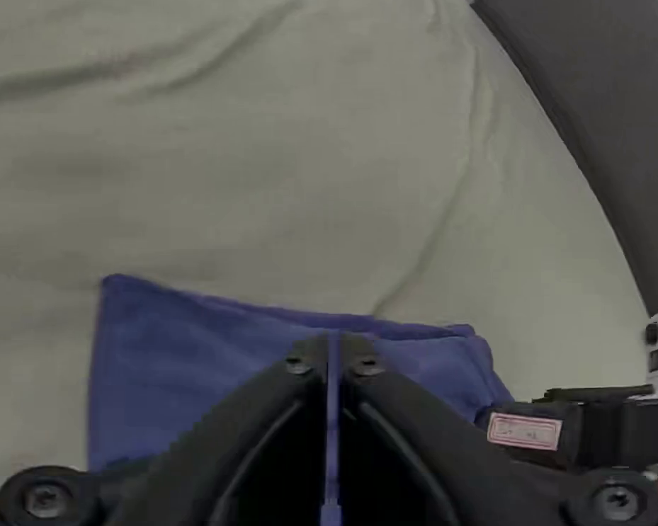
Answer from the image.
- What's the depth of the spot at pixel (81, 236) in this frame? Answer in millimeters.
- 192 mm
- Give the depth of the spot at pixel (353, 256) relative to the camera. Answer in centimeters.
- 30.6 cm
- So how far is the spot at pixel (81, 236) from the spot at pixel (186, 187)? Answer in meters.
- 0.076 m
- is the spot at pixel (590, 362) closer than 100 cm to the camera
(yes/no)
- Yes
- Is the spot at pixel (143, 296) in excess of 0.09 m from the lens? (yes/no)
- Yes
